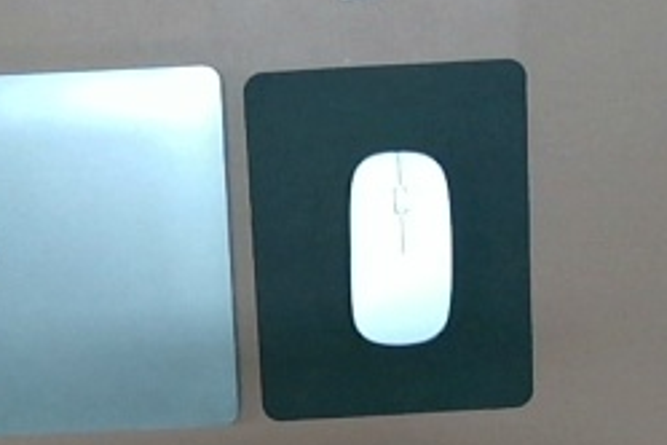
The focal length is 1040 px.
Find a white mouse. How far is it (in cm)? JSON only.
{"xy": [400, 191], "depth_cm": 60.6}
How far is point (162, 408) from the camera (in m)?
0.62
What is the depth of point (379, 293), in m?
0.61
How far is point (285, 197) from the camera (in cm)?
60.6
